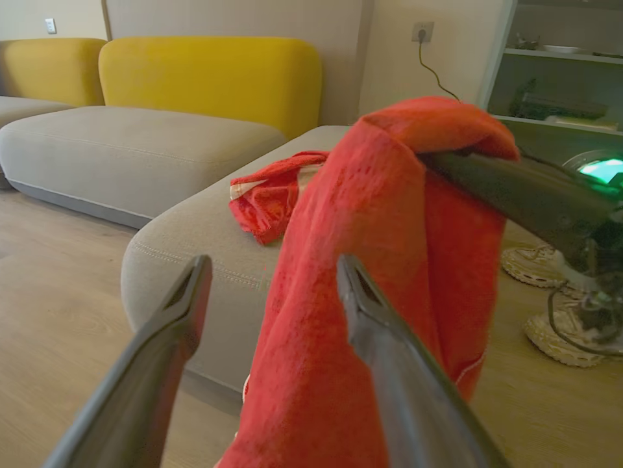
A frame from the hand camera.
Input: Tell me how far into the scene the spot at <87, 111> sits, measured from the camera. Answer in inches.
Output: 49.4 in
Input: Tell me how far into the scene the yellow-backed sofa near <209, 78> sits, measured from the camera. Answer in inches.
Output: 50.5 in
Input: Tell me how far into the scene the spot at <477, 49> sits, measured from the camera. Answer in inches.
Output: 52.0 in
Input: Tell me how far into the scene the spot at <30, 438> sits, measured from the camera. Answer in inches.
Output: 20.7 in
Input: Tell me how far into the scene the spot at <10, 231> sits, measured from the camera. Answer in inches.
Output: 41.4 in
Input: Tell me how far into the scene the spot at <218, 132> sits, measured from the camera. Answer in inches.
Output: 42.3 in
